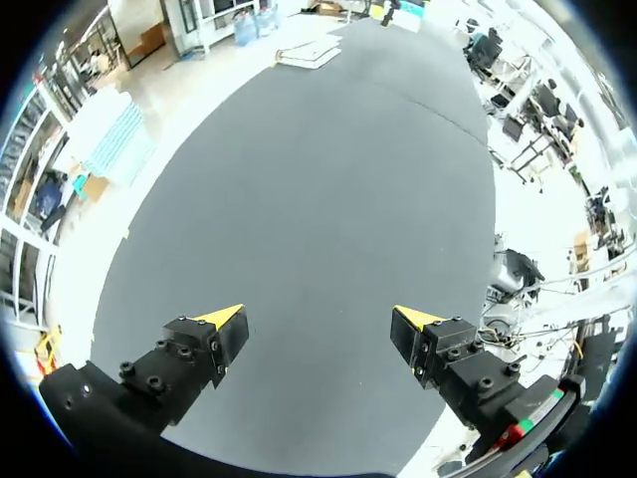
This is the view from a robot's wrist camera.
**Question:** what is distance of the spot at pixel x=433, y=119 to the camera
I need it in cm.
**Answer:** 42.4

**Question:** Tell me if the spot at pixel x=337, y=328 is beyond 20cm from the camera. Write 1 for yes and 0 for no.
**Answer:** 1

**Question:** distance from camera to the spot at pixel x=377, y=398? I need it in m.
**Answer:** 0.240

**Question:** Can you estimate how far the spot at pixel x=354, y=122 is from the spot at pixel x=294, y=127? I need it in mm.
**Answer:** 128

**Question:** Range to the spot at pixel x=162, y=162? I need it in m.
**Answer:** 0.346

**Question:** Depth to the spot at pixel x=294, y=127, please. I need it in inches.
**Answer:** 14.9

